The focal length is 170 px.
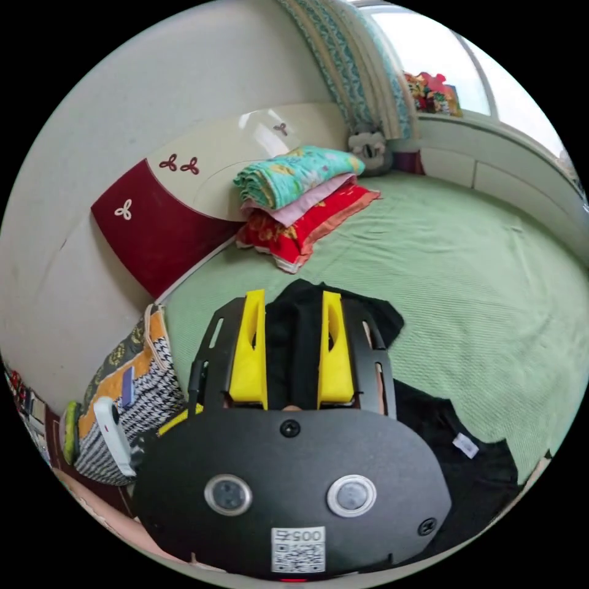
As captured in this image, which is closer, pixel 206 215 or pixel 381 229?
pixel 381 229

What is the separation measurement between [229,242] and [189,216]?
0.22 metres

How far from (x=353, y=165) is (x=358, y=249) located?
42.6cm

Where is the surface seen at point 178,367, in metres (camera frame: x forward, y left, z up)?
(0.415, 0.348, -0.198)

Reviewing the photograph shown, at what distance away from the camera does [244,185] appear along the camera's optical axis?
0.59 metres

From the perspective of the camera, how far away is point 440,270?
0.35 metres

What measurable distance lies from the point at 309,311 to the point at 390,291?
0.20 meters

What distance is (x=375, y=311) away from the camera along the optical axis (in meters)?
0.31

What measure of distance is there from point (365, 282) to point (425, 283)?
0.15 metres

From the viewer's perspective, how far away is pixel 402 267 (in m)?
0.40

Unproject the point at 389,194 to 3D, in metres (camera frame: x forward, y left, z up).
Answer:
(0.691, -0.458, 0.518)

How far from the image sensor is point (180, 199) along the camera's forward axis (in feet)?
1.77

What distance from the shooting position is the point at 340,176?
0.59 m

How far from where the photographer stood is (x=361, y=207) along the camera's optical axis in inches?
25.77

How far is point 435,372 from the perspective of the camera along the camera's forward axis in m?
0.23

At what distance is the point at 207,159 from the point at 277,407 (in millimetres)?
902

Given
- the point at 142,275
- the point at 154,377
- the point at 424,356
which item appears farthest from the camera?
the point at 142,275

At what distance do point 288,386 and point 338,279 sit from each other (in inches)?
11.64

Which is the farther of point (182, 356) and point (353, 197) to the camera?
point (353, 197)

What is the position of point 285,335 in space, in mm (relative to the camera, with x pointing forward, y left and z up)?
(337, 23, -70)

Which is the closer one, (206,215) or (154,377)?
(154,377)

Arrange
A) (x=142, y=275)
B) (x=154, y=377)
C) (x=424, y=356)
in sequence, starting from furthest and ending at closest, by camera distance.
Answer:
1. (x=142, y=275)
2. (x=154, y=377)
3. (x=424, y=356)

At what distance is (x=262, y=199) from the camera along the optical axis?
0.53 meters
